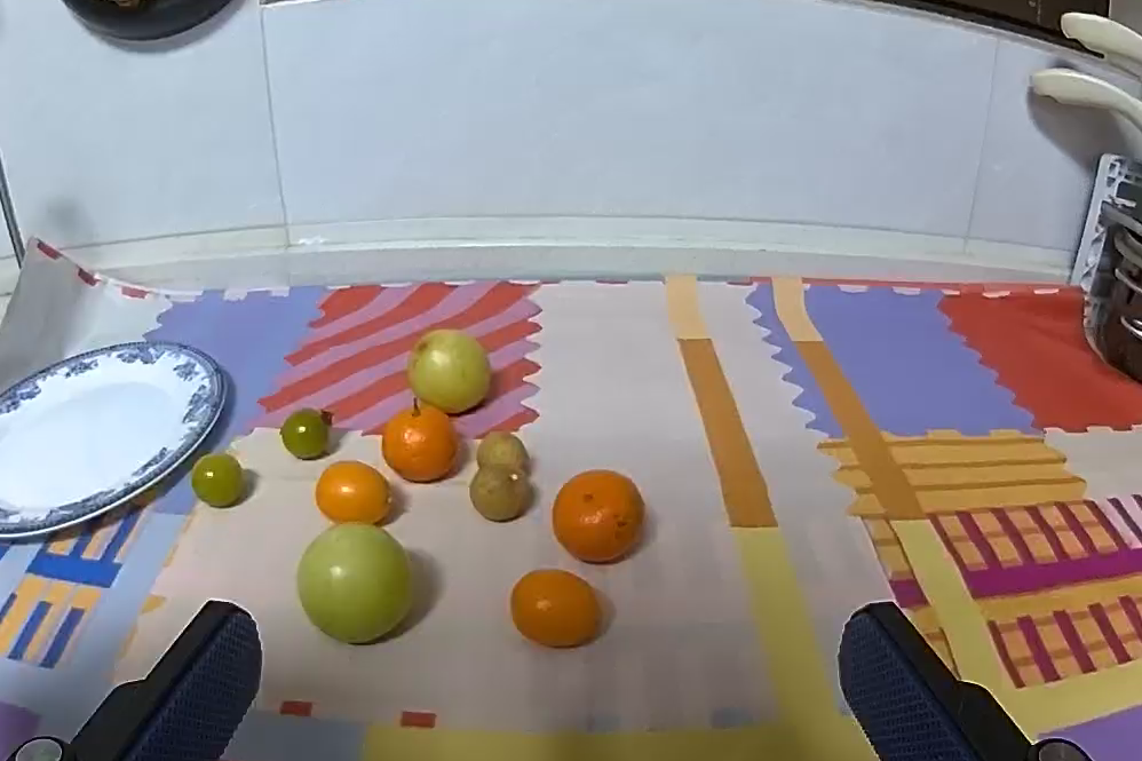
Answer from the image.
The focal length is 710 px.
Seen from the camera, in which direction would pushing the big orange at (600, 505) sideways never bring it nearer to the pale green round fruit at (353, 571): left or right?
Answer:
right
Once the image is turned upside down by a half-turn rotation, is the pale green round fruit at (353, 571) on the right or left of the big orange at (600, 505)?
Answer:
right
